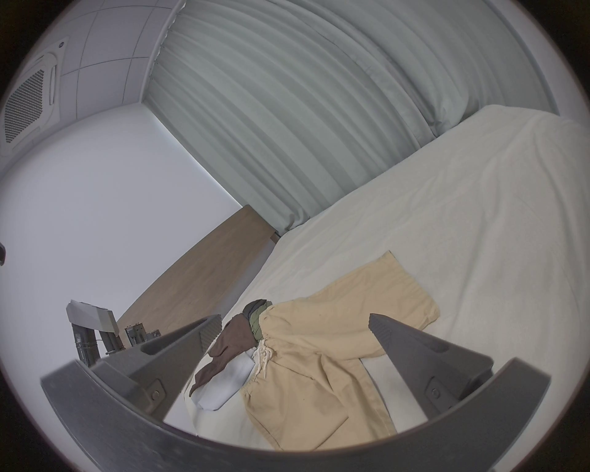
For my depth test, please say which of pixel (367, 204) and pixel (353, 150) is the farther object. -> Pixel (353, 150).
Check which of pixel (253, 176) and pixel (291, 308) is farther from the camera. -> Pixel (253, 176).
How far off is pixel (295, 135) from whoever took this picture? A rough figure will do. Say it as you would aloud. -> One hundred two centimetres.
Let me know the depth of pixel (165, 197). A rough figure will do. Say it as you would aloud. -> One hundred eight centimetres.
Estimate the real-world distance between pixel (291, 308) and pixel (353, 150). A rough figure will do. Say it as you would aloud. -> One hundred one centimetres.
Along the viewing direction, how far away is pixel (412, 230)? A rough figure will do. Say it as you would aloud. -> Thirty-eight centimetres.
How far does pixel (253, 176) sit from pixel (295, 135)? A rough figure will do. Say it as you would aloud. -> Fifty centimetres.
